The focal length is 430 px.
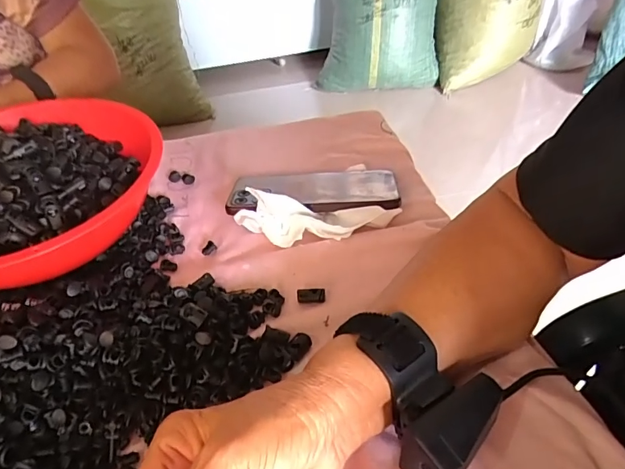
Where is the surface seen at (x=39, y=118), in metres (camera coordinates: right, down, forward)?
(-0.287, -0.120, 0.455)

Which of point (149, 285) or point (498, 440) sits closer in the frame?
point (498, 440)

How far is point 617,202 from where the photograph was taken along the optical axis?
11.34 inches

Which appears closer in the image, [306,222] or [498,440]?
[498,440]

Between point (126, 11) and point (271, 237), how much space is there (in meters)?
1.297

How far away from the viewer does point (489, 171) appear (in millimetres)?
1819

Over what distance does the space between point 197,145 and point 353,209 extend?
0.788 feet

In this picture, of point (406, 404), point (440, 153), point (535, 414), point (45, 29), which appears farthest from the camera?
point (440, 153)

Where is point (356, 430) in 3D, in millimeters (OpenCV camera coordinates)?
(24, 106, 226)

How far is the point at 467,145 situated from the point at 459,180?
0.486ft

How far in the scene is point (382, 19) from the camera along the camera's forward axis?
5.013 feet

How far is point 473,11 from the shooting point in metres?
1.563

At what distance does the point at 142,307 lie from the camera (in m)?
0.318

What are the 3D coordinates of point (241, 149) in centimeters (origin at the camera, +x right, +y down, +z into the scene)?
(-8.6, -9.9, 52.6)

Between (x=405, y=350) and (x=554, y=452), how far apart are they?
0.114 m

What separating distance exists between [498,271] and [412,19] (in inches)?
58.33

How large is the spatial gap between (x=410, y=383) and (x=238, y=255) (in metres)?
0.198

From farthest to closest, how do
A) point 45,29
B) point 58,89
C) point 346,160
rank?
point 58,89 > point 45,29 > point 346,160

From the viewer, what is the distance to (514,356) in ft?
0.994

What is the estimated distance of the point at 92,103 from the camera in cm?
45.2

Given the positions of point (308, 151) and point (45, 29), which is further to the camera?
point (45, 29)

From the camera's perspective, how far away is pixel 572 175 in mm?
289

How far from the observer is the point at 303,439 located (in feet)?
0.643
